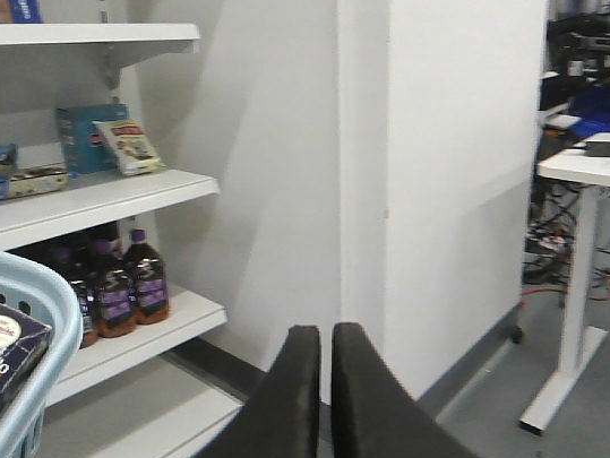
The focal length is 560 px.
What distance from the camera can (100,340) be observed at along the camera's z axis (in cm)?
117.5

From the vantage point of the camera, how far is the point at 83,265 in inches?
45.84

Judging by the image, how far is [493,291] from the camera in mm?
1748

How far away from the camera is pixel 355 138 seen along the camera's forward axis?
115.8cm

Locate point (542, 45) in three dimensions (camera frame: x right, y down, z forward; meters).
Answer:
(0.701, -0.542, 1.642)

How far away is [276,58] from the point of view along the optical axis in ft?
4.02

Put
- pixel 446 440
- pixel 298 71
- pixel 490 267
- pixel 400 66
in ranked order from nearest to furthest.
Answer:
pixel 446 440
pixel 400 66
pixel 298 71
pixel 490 267

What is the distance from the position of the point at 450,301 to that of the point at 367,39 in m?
0.77

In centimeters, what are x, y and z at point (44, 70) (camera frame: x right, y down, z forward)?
(-54.6, -33.3, 119.9)

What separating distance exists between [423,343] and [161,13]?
1.07 m

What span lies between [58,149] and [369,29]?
2.456 ft

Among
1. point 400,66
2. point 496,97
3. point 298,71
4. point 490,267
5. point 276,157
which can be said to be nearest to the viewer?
point 400,66

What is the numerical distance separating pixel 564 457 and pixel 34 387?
1463mm

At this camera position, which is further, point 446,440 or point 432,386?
point 432,386

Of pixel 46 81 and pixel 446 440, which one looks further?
pixel 46 81

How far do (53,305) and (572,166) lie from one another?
1.24 metres

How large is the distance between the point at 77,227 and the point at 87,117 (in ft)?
1.17

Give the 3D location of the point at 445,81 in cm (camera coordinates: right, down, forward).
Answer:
(31.2, -32.9, 124.2)

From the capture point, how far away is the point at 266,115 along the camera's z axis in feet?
4.25

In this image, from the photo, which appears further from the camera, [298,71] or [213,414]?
[213,414]

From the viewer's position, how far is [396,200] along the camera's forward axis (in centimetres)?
118.8

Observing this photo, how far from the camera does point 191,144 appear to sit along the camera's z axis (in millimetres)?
1504

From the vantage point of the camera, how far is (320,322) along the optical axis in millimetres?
1373
